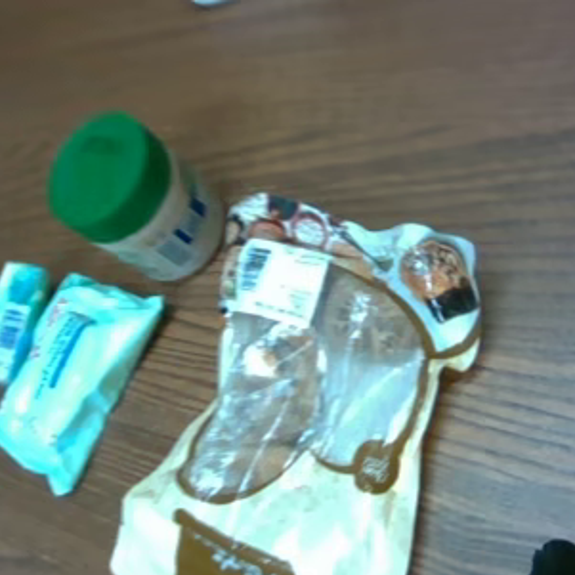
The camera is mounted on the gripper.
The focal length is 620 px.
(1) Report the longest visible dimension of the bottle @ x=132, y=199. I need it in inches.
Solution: 3.9 in
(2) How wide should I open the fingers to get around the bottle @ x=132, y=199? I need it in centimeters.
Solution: 6.0 cm
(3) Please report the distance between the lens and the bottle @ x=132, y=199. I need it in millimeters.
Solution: 304 mm
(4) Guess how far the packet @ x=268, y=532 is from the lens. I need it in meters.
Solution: 0.276 m
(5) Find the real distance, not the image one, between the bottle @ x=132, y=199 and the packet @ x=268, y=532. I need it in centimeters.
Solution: 17.0 cm
